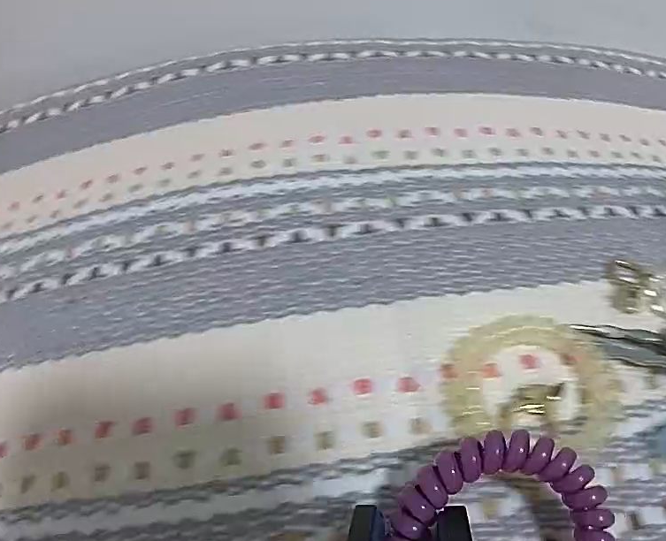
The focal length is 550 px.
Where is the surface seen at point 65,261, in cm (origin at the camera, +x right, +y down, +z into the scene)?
(-10.6, -0.8, 19.9)

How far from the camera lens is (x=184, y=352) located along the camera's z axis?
165 mm

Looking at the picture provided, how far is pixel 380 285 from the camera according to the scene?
181 mm

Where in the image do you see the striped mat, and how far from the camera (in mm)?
[160, 349], 167 mm

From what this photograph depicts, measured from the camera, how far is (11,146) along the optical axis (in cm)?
25.2

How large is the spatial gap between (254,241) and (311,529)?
0.11 meters

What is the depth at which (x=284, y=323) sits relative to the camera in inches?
6.74

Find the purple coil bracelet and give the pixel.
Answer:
[505, 526]

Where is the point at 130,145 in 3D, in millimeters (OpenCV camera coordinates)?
(-96, -62, 242)

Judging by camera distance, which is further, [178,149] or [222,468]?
[178,149]

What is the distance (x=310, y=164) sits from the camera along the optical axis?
225 millimetres

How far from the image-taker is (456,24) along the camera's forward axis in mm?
295

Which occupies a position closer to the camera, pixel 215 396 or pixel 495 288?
pixel 215 396

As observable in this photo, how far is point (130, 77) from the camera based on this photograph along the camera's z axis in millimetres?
275

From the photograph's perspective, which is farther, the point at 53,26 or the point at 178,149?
the point at 53,26

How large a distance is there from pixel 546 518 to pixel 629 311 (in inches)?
3.37

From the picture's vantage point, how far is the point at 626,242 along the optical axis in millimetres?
195

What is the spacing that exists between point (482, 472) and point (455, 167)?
139 millimetres

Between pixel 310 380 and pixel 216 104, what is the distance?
0.16 metres
